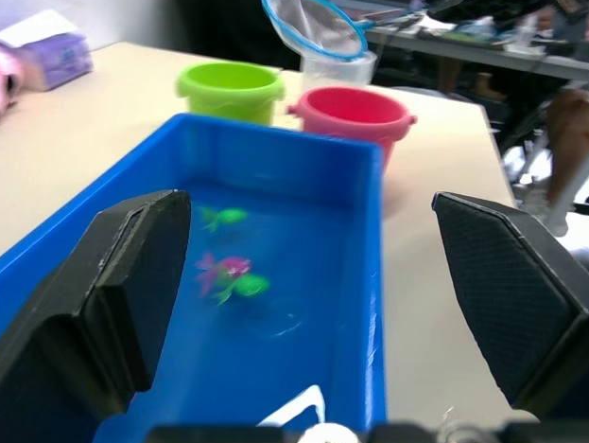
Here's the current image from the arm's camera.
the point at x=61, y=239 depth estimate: 0.204m.
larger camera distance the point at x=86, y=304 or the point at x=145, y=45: The point at x=145, y=45.
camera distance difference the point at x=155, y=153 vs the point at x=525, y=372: 0.225m.
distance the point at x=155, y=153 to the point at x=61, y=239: 0.108m.
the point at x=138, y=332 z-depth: 0.062m.
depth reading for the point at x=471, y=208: 0.080m.
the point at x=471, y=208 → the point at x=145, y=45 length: 0.939m.
